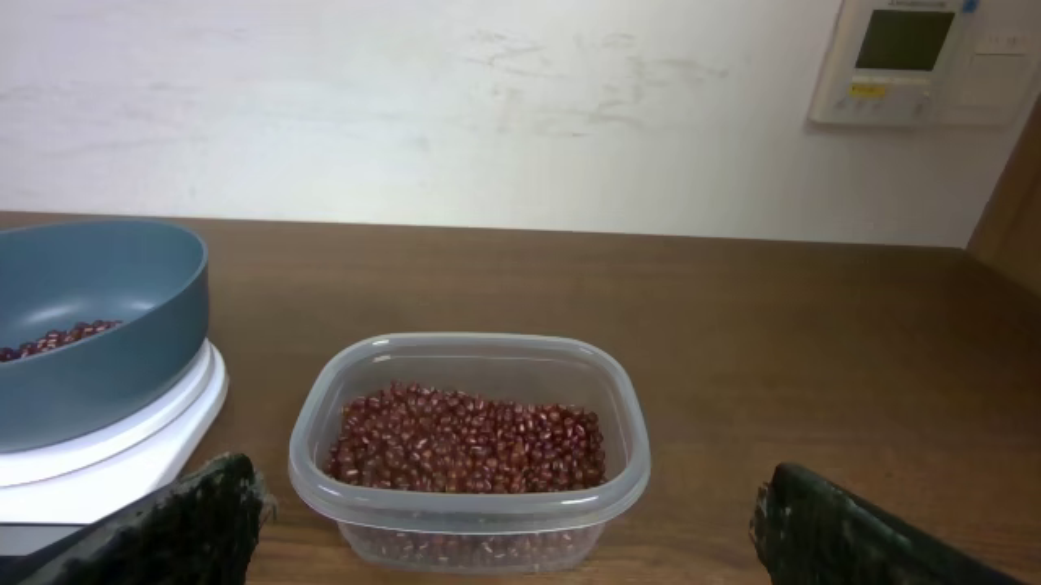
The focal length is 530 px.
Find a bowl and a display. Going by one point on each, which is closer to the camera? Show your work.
Bowl: at (88, 270), depth ~ 35.0 cm
Display: at (905, 38), depth ~ 51.3 cm
Depths: 35.0 < 51.3
Closer: bowl
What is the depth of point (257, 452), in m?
0.32
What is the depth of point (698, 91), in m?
0.55
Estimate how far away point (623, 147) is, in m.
0.58
